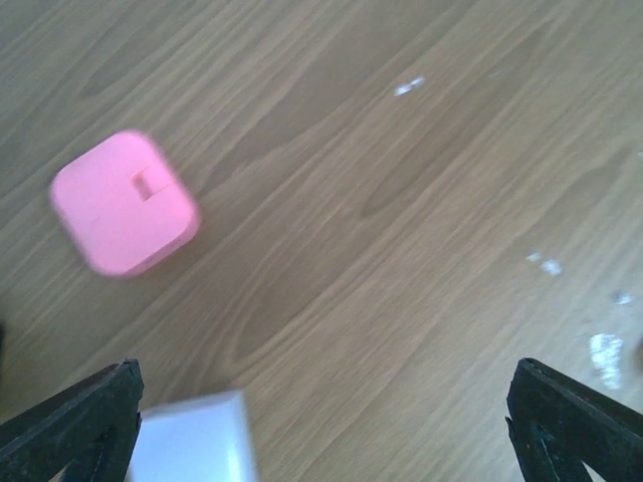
Operator: Could you estimate how far the spot at pixel <262, 25> is from the camera?
A) 22.7 centimeters
B) 12.0 centimeters
Robot: A
Operator: Which is closer: the spot at pixel <52, 458>, the spot at pixel <517, 223>?
A) the spot at pixel <517, 223>
B) the spot at pixel <52, 458>
Robot: B
Operator: Say the depth of the spot at pixel <16, 365>.
A) 92.3 centimeters
B) 20.0 centimeters
C) 43.0 centimeters
D) 9.3 centimeters
Robot: B
Operator: Give me the range from the camera to the spot at pixel <385, 189>.
A) 33.7 centimeters
B) 21.2 centimeters
C) 8.4 centimeters
D) 13.3 centimeters
Robot: B
Operator: camera to the spot at pixel <334, 353> distance pls
A) 43.6 centimeters
B) 20.0 centimeters
Robot: B
